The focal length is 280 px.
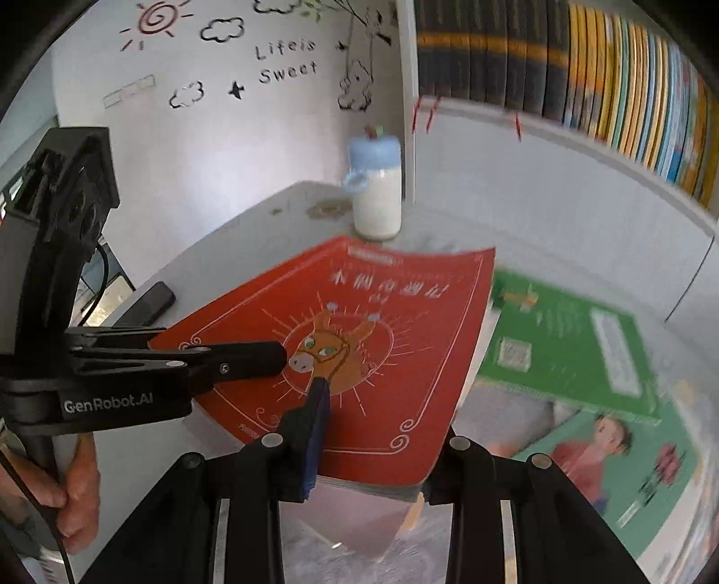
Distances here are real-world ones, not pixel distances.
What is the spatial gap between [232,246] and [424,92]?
366 mm

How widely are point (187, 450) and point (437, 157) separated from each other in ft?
1.509

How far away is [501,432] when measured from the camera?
0.574 feet

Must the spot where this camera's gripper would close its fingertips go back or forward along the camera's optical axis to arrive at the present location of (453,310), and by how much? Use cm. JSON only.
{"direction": "forward", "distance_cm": 3.6}

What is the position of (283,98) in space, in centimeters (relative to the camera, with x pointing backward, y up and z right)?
(-103.0, 106.8, -38.6)

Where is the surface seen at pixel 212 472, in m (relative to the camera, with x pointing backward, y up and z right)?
(-0.063, -0.047, -0.044)

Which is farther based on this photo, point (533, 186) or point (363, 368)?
point (533, 186)

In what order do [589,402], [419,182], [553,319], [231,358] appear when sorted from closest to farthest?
[231,358], [589,402], [553,319], [419,182]

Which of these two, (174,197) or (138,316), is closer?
(138,316)

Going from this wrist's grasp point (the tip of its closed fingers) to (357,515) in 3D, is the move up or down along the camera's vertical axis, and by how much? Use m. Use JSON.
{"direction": "down", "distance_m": 0.097}

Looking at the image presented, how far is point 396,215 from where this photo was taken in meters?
0.346

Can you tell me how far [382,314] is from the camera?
0.176 metres

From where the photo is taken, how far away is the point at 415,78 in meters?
0.283

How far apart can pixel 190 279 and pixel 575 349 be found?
483 mm

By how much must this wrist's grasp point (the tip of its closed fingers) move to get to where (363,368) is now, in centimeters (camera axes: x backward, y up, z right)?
(-1.1, 0.8, 0.0)

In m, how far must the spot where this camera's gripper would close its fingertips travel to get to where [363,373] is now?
0.009

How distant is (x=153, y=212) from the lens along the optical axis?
0.878 metres

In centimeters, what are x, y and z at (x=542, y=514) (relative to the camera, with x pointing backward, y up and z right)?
(-4.2, -4.8, 4.3)

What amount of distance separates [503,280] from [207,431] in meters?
0.338

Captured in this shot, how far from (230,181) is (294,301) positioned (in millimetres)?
1209

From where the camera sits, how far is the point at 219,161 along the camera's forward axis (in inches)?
38.94

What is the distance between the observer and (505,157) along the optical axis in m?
0.278

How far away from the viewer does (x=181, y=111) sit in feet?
2.407

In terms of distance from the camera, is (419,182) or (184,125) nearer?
(419,182)

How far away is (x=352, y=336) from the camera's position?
0.162m

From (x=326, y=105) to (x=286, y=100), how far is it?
0.787ft

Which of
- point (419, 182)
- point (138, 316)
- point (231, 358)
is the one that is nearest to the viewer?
point (231, 358)
